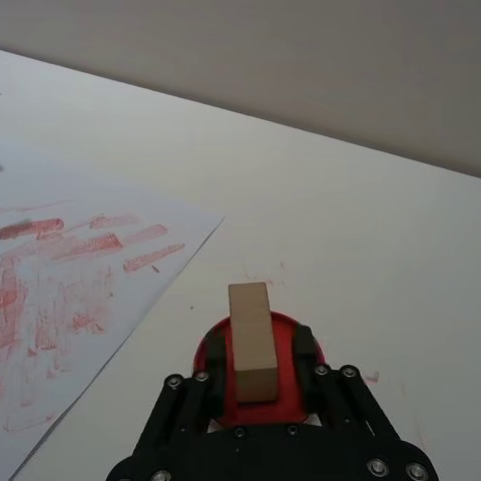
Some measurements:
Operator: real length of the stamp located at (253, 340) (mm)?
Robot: 48
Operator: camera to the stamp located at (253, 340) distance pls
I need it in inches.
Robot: 6.1
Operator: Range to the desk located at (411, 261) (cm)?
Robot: 25.5
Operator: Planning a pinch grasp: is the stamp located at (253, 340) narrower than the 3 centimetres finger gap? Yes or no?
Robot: yes
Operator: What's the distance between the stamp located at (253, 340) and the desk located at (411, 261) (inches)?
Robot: 5.8
